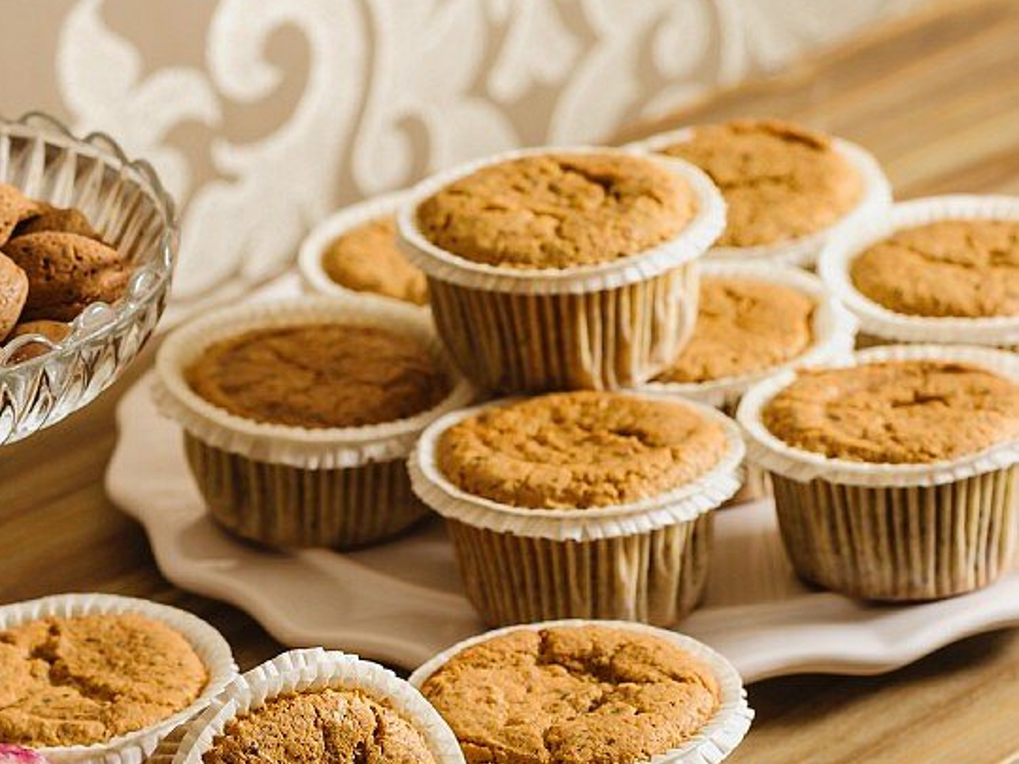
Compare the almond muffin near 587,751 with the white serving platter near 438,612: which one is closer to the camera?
almond muffin

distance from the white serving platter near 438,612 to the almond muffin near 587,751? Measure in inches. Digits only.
4.6

